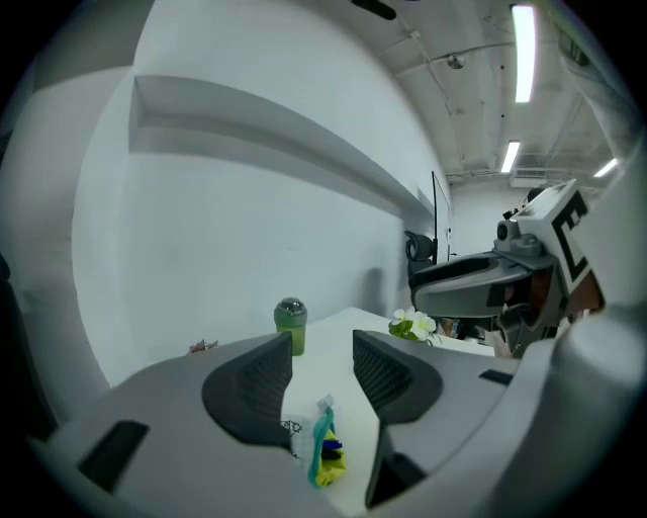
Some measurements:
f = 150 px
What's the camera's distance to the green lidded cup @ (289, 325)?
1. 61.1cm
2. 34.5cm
2
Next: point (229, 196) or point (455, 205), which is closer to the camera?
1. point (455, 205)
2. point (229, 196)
2
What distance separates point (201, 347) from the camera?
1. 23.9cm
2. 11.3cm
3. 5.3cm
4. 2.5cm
1
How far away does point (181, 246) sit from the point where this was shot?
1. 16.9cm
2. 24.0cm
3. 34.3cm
3
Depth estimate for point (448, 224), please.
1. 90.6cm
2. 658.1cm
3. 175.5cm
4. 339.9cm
3
